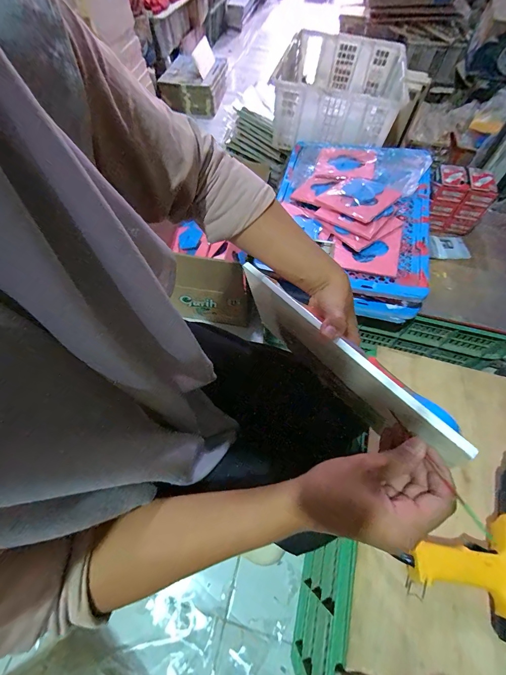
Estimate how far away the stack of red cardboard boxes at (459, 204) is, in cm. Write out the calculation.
Endpoints: (461, 166), (461, 236)
Actual span ≈ 17.7 cm
Span in the image = 236 − 166 = 70 px
Focal length ≈ 300 px
Distance from the camera = focal length × actual span ÷ span in the image = 300 × 17.7 ÷ 70 = 75.9 cm
